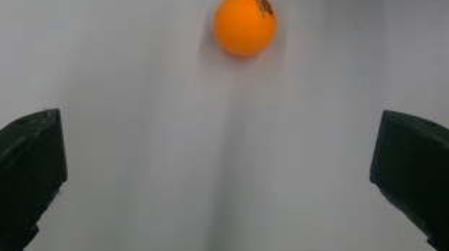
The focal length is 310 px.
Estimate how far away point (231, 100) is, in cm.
21.0
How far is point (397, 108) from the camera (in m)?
0.194
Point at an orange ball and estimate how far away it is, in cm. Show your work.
Pixel: (247, 16)
Opposite edges: (214, 24), (276, 24)
Size in the image = 276 - 214 = 62 px
Actual size ~ 3.8 cm
Depth = focal length * actual size / size in the image = 310 * 3.8 / 62 = 19.0 cm
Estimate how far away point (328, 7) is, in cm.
22.4
